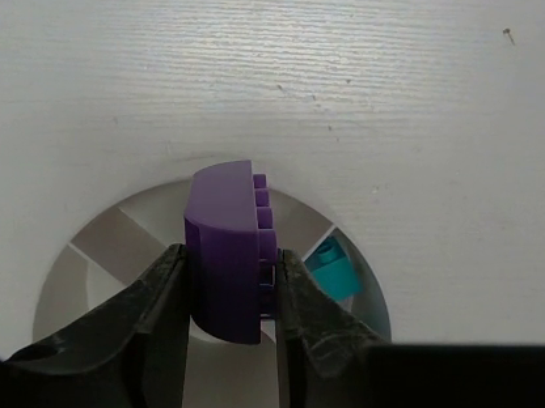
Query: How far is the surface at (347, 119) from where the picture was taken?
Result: 28.4 centimetres
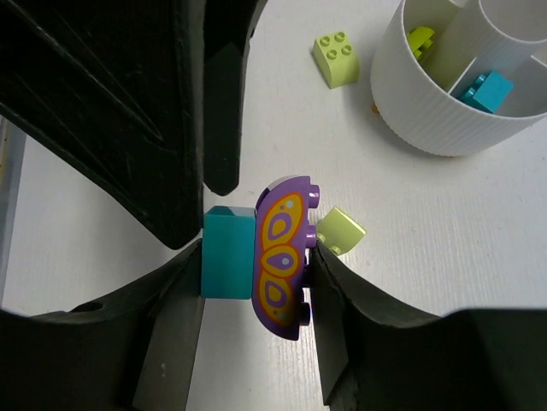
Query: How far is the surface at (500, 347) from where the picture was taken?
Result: 3.2 centimetres
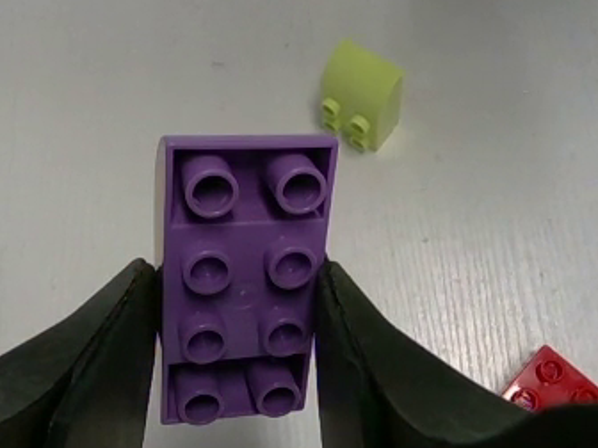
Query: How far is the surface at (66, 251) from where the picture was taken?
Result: 33.0 centimetres
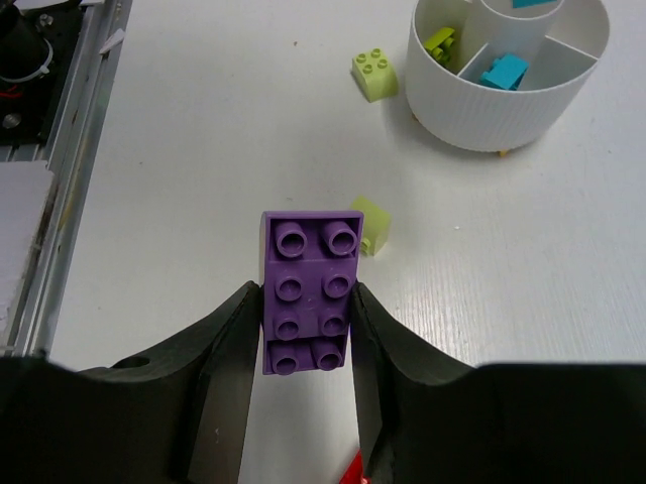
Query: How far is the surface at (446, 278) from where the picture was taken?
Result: 32.9 centimetres
